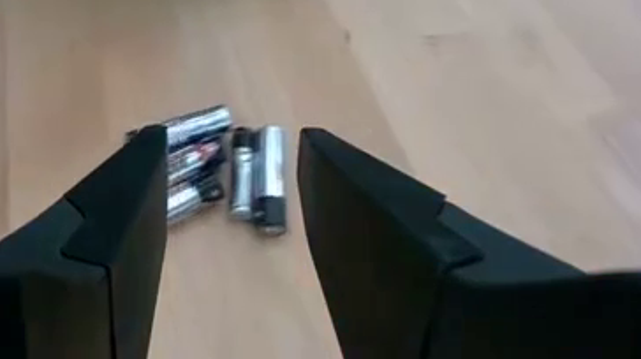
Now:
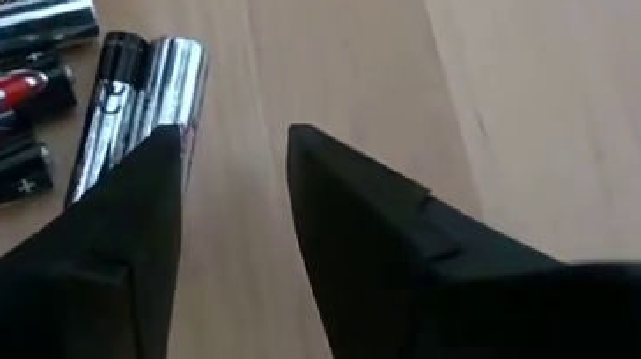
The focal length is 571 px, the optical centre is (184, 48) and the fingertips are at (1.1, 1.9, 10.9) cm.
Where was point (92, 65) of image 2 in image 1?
[230, 143]
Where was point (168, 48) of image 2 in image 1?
[265, 131]
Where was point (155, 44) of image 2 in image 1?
[258, 131]
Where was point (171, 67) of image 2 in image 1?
[269, 139]
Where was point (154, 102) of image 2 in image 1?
[265, 154]
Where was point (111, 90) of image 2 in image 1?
[242, 152]
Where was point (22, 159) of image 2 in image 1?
[211, 183]
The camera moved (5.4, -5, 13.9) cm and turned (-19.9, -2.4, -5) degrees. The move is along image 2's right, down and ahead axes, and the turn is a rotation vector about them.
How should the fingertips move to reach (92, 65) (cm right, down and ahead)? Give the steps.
In image 1: (230, 143)
Lens distortion: small
Corrected for the turn = (230, 143) rotated by (19.9, 2.4, 5) degrees = (255, -52)
Parallax in x = 255 - 92 = 163 px
Pixels from centre = 255 - 184 = 71 px
Depth = (focal length × move right - pixels from centre × move ahead) / parallax = (571 × 5.4 - 71 × 13.9) / 163 = (3083.4 - 986.9) / 163 = 2096.5 / 163 = 12.9 cm
Right of the camera = (x - centre x) × depth / focal length = (92 - 184) × 12.9 / 571 = -2.1 cm
Down from the camera = (y - centre y) × depth / focal length = (65 - 48) × 12.9 / 571 = 0.4 cm
Offset = (right, down, depth) - fingertips = (-2.1, 0.4, 12.9) - (1.1, 1.9, 10.9) = (-3.2, -1.5, 2.0) cm
Between the fingers? no
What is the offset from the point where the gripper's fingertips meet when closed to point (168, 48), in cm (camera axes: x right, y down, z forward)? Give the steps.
In image 1: (265, 131)
Lens distortion: small
Corrected for the turn = (265, 131) rotated by (19.9, 2.4, 5) degrees = (292, -61)
Parallax in x = 292 - 168 = 124 px
Pixels from centre = 292 - 184 = 108 px
Depth = (focal length × move right - pixels from centre × move ahead) / parallax = (571 × 5.4 - 108 × 13.9) / 124 = (3083.4 - 1501.2) / 124 = 1582.2 / 124 = 12.8 cm
Right of the camera = (x - centre x) × depth / focal length = (168 - 184) × 12.8 / 571 = -0.4 cm
Down from the camera = (y - centre y) × depth / focal length = (48 - 48) × 12.8 / 571 = 0.0 cm
Offset = (right, down, depth) - fingertips = (-0.4, 0.0, 12.8) - (1.1, 1.9, 10.9) = (-1.5, -1.9, 1.9) cm
Between the fingers? no
